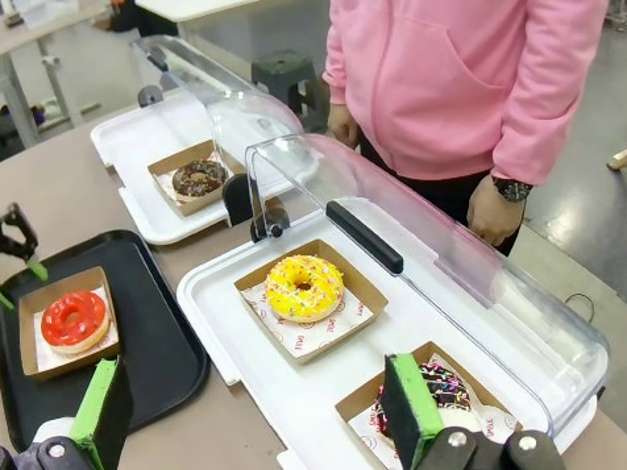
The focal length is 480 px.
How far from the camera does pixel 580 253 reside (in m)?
1.673

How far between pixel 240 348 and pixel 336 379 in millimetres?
121

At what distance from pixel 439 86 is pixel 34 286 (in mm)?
635

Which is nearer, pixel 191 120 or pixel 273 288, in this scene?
pixel 273 288

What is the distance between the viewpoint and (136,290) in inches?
24.37

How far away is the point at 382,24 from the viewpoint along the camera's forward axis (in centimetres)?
57.6

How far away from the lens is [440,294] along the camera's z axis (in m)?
0.530

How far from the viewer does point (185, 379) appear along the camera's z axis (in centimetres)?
51.1

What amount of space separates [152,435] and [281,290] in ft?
0.712

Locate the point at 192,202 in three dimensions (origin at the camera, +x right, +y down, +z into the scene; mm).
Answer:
(-178, -49, 695)

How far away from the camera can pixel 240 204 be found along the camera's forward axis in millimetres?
624

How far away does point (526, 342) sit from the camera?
0.462 meters

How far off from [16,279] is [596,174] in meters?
2.251

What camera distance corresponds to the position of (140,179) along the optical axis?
79.8 centimetres

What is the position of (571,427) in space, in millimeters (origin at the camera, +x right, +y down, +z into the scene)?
(259, 191, 406)

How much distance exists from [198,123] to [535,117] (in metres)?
0.634

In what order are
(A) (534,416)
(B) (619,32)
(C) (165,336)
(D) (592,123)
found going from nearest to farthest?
(A) (534,416) → (C) (165,336) → (D) (592,123) → (B) (619,32)

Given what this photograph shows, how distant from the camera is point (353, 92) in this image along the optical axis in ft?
2.245

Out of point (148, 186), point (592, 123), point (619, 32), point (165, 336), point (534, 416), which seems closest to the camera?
point (534, 416)

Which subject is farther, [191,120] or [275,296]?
[191,120]

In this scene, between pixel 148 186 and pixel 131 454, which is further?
pixel 148 186

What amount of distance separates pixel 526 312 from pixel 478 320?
0.194 feet

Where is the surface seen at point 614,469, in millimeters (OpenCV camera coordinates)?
(314, 241, 385)
